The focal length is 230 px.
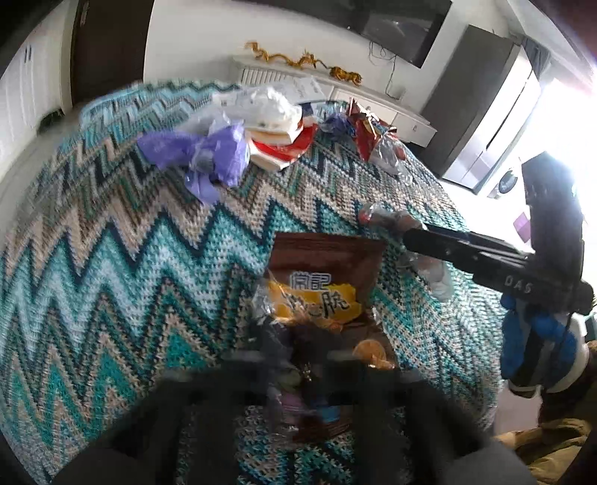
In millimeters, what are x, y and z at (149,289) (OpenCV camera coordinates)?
(-84, 22, 112)

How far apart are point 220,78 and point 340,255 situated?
1594 millimetres

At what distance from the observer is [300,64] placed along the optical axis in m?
1.116

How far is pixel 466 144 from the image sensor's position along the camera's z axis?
56.45 inches

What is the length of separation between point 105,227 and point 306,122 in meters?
0.239

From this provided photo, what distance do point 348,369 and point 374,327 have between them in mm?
56

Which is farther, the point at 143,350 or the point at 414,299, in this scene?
the point at 414,299

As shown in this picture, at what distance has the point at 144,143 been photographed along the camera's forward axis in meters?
0.140

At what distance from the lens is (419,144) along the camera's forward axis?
1.767 m

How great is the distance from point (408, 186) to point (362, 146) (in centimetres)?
8.6

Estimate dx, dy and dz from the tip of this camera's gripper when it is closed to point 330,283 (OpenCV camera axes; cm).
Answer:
(2.1, -1.6, 0.3)

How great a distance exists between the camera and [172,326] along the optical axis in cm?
10.6

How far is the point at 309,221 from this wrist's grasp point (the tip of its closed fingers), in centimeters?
8.0

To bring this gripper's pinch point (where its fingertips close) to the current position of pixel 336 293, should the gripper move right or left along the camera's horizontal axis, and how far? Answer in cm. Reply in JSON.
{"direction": "right", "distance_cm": 2.4}

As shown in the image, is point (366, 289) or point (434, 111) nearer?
point (366, 289)

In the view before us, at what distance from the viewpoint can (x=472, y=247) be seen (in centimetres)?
11.9

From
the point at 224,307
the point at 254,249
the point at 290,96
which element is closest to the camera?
the point at 224,307

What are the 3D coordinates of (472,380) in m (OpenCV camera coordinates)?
(0.160, 0.116, 0.135)

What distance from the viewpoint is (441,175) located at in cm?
173.7

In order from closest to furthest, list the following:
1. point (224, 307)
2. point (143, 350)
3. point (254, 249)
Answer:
point (143, 350), point (224, 307), point (254, 249)

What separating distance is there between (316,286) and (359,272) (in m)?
0.028

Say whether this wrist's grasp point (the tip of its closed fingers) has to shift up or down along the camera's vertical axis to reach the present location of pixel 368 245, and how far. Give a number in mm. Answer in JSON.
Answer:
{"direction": "up", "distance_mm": 38}

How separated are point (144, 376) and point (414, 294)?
0.654ft

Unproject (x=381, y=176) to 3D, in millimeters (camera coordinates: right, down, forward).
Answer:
(113, -98, 275)

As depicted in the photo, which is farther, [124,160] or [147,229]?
[124,160]

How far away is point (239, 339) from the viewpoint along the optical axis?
115mm

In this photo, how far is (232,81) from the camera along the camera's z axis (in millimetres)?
1056
